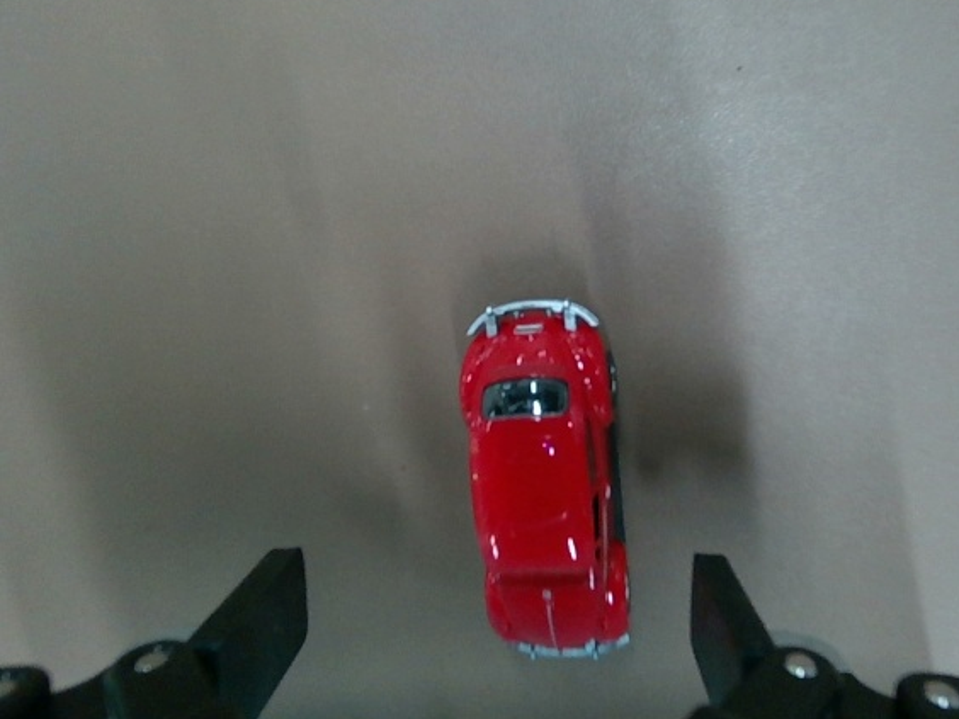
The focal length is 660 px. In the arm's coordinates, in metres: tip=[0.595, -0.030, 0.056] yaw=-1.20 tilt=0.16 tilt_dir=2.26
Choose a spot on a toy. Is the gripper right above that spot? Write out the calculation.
Toy: pixel (544, 490)
Spot straight below the gripper: (521, 529)
Offset right in the image: about 0.007 m
Offset up in the image: about 0.011 m
Image right, in the arm's axes = (cos(yaw), sin(yaw)) = (cos(-1.20), sin(-1.20)) = (0.362, -0.932)
Image up, in the arm's axes = (-sin(yaw), cos(yaw)) = (0.932, 0.362)
Move = offset right * image right + offset up * image up = 0.007 * (0.362, -0.932) + 0.011 * (0.932, 0.362) = (0.013, -0.003) m
New position = tip + move = (0.595, -0.030) + (0.013, -0.003) = (0.608, -0.033) m
Length of the move = sqrt(0.013^2 + (-0.003)^2) = 0.013 m
Lined up (within 0.02 m)? 0.013 < 0.02, so yes
